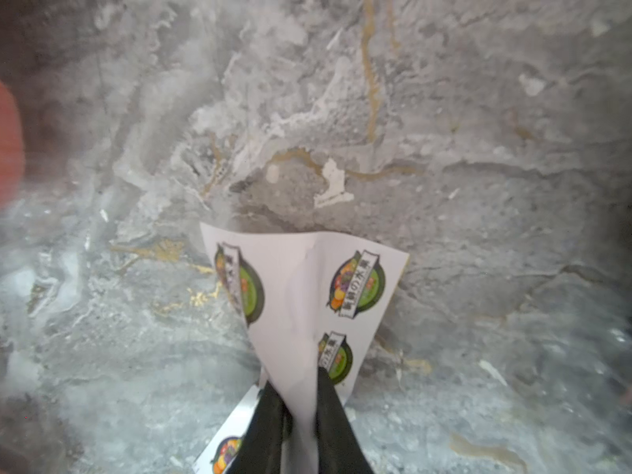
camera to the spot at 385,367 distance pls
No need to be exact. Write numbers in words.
ten centimetres
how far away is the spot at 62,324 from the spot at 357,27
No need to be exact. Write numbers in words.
fourteen centimetres
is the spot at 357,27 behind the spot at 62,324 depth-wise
no
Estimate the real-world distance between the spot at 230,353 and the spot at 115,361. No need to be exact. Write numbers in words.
five centimetres
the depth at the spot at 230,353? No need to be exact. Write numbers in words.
ten centimetres
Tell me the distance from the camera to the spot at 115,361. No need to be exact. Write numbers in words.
ten centimetres
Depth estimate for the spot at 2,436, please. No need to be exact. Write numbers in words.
eleven centimetres
